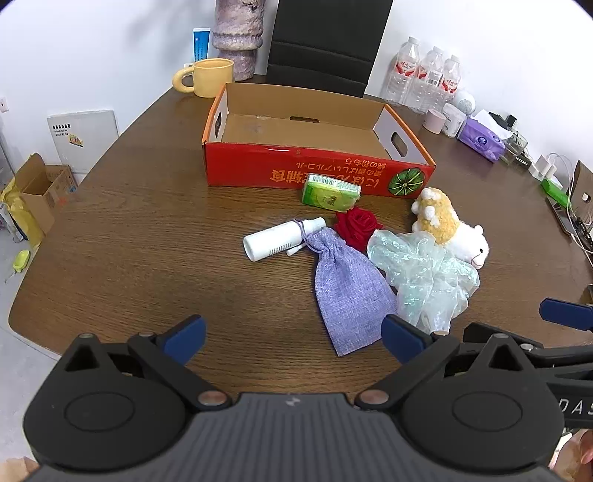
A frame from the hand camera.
Between the spot at 231,375 and the spot at 296,333, the one more in the foreground is the spot at 231,375.
From where the picture was taken, the spot at 363,225 is about 310 mm away.
The spot at 222,362 appears at a camera distance of 232 mm.
The distance from the camera to the spot at 258,87 comes out to 457 mm.
Between the spot at 169,70 and the spot at 435,299, the one that comes first in depth is the spot at 435,299.
The segment joining the spot at 222,362 and the spot at 435,299 has a length of 215 mm.
